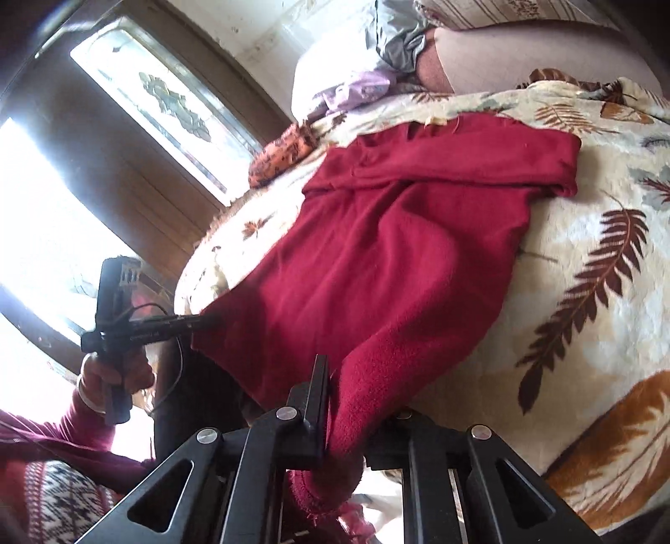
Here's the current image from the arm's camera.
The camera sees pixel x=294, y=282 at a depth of 30.3 cm.
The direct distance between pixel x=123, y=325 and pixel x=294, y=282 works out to 20.3 cm.
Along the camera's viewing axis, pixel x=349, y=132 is 58.3 cm out.
